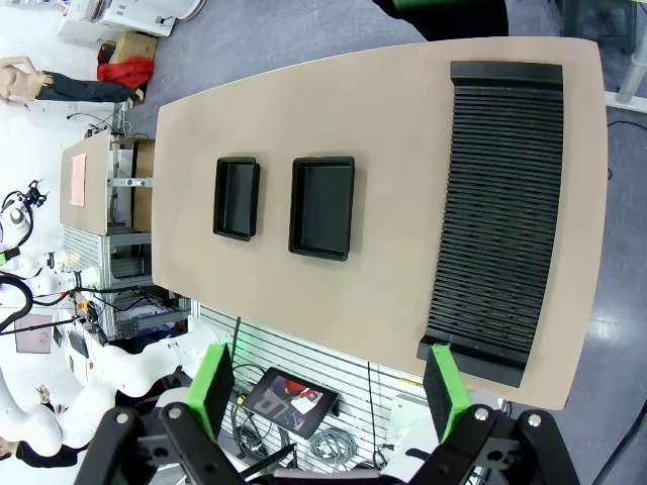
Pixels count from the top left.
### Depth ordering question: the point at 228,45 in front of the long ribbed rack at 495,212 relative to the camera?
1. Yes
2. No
2.

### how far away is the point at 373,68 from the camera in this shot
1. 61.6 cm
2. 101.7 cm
1.

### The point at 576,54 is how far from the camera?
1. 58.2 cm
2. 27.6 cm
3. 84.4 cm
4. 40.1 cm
4.

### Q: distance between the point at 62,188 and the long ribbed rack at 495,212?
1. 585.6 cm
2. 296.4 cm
2.

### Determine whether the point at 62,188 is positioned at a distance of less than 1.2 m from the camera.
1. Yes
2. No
2.

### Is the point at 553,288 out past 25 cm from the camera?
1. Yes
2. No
1.

